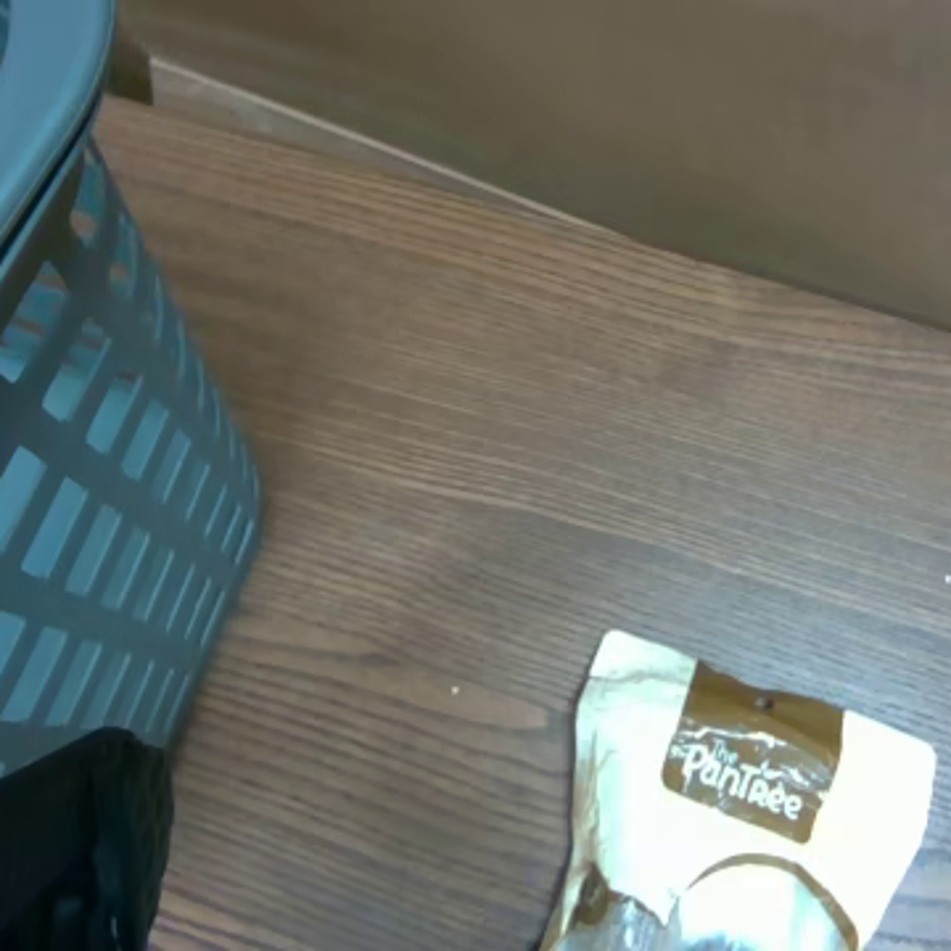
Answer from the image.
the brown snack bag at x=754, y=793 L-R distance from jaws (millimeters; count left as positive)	-76
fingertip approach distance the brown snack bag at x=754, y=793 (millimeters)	192
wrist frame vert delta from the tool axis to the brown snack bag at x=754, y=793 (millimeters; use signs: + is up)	-203
